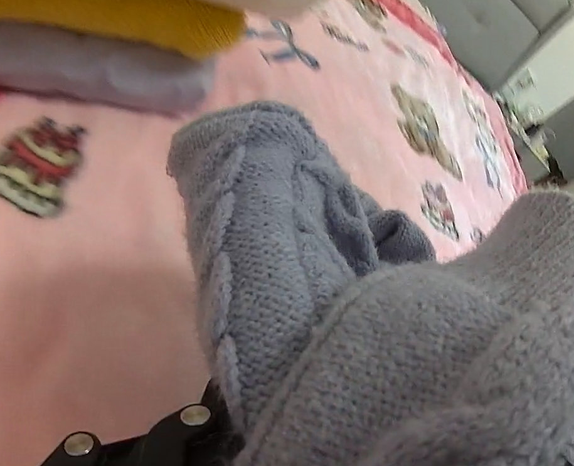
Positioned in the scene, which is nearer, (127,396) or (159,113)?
(127,396)

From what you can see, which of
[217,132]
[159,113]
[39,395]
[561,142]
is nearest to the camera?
[217,132]

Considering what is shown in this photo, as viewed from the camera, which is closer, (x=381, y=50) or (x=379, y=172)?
(x=379, y=172)

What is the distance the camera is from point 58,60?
0.965 feet

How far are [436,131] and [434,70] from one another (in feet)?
1.201

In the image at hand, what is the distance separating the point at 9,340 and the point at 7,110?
215 mm

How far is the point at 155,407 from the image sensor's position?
0.807 feet

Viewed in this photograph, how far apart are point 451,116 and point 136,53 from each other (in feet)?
2.636

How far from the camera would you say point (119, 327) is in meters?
0.262

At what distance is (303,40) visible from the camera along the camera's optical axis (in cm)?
65.7

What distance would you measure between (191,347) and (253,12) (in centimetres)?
29.8

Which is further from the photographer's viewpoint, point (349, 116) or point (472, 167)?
point (472, 167)

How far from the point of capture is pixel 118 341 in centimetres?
25.6

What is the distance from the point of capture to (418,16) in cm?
115.5

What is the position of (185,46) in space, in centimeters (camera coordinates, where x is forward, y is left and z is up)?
(33.7, 10.1, 18.2)

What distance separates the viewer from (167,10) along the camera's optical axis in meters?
0.296

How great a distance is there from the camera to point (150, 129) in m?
0.365

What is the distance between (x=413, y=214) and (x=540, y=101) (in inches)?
72.56

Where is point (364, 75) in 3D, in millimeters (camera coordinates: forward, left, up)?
(719, -150, 317)

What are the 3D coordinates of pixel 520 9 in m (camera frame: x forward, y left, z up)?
(1.281, -1.019, 1.026)

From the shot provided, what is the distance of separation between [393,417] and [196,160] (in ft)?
0.305

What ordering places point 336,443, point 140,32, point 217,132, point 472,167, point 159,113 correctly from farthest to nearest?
point 472,167 → point 159,113 → point 140,32 → point 217,132 → point 336,443

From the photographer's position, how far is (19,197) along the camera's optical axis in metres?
0.259
